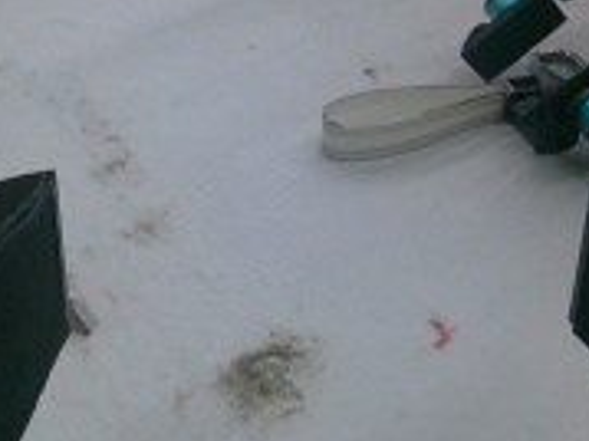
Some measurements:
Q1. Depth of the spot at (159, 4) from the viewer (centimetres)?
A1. 36.7 centimetres.

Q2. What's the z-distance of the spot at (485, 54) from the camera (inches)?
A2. 11.7 inches.

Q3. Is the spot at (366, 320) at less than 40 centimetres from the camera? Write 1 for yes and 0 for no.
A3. 1

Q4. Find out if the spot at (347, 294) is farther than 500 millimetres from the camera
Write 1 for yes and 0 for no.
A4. 0

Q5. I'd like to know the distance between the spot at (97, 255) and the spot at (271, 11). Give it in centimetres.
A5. 17.1 centimetres.

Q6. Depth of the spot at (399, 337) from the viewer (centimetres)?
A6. 22.3 centimetres.

